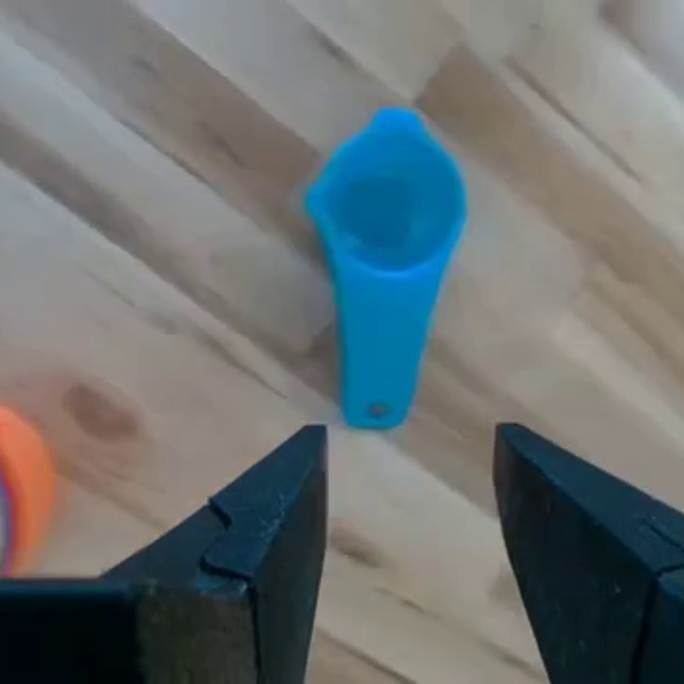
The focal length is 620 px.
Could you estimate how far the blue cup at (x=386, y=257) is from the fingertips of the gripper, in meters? 0.171
